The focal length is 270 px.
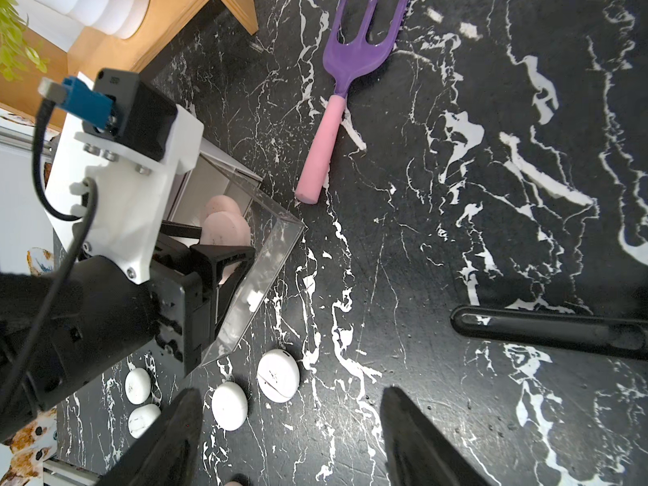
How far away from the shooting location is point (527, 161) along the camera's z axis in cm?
22.7

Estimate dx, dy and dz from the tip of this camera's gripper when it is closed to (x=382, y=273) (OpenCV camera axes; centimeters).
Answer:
(6.4, -2.5, 17.1)

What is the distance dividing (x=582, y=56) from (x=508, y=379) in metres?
0.224

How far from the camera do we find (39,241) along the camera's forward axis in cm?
61.6

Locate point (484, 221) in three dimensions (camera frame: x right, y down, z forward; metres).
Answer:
(0.126, -0.016, 0.235)

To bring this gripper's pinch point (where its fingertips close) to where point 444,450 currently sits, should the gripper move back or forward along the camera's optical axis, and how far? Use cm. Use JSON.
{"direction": "back", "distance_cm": 2.6}

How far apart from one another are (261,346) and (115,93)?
0.266 meters

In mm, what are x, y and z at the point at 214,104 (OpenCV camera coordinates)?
(-158, -185, 375)

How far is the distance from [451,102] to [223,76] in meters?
0.298

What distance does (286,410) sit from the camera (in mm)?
298

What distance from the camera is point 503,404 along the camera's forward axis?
0.731 ft

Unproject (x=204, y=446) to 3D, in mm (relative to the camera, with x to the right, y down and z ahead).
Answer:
(-160, 253, 344)

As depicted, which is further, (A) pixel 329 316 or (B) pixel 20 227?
(B) pixel 20 227

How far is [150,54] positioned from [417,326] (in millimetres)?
440

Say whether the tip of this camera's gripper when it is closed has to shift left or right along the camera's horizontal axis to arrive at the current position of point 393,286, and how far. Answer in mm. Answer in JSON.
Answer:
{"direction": "right", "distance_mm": 73}

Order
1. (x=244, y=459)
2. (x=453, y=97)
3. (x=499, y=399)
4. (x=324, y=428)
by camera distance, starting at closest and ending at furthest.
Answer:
(x=499, y=399) → (x=453, y=97) → (x=324, y=428) → (x=244, y=459)

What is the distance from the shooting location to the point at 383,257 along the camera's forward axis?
0.265m

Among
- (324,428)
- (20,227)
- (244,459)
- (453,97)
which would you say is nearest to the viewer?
(453,97)

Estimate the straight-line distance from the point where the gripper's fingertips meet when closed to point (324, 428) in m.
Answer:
0.224

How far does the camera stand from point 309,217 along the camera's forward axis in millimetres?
301

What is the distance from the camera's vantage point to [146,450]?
0.200 ft

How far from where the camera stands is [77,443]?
483 millimetres

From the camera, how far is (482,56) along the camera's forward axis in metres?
0.244

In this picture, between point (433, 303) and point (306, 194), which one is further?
point (306, 194)

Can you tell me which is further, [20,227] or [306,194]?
[20,227]

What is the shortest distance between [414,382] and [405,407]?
0.616ft

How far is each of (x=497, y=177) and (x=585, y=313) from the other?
105 mm
